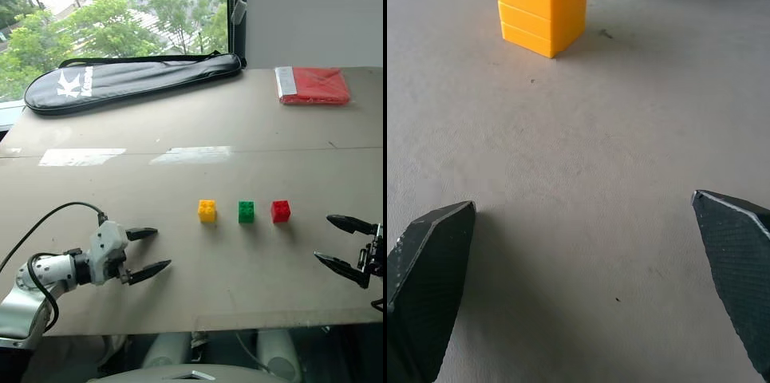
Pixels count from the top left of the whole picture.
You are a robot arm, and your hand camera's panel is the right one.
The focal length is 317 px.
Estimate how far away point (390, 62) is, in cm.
14.8
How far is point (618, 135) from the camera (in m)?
0.123
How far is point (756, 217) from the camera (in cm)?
7.1
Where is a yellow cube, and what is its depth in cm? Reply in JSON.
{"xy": [541, 23], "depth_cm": 13.8}
